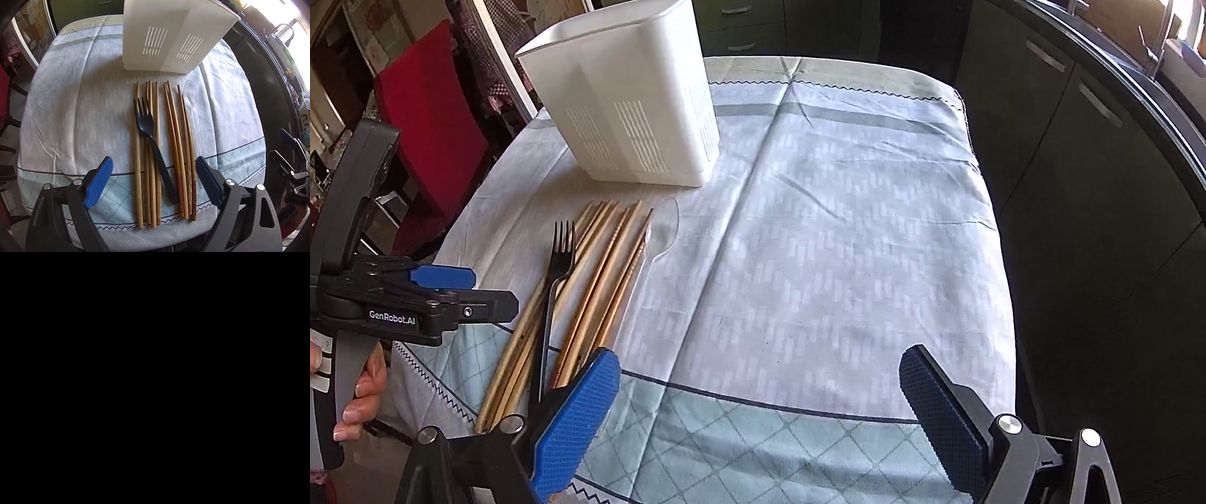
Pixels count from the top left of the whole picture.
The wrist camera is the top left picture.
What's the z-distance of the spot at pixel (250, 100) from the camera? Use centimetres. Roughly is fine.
26 centimetres
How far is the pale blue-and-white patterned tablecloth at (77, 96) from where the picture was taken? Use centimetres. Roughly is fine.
16 centimetres
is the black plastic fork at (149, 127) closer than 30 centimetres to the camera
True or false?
true
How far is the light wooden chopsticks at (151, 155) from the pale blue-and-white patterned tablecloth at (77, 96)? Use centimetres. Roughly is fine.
15 centimetres
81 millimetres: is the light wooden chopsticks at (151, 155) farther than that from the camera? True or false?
true
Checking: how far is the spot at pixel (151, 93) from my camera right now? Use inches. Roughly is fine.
7 inches
